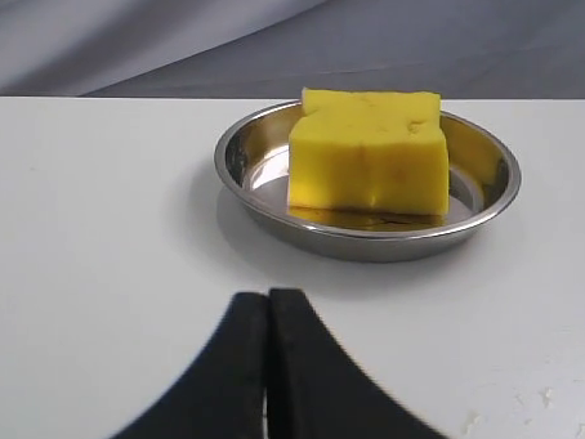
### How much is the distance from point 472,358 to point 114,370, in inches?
7.9

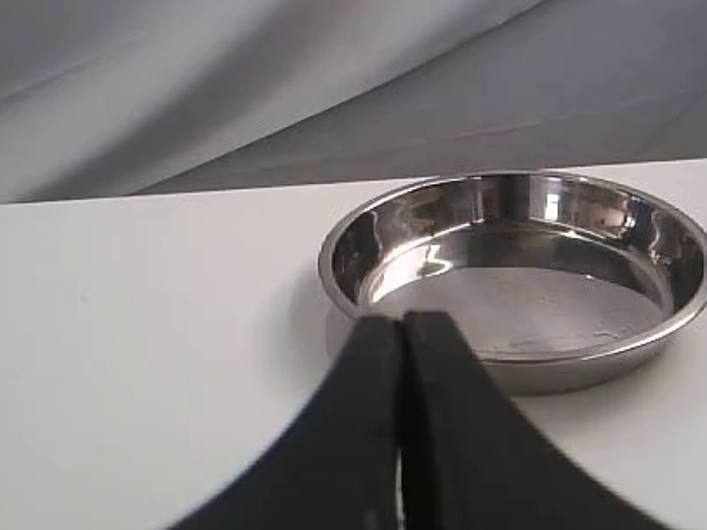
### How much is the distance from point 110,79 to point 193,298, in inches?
24.6

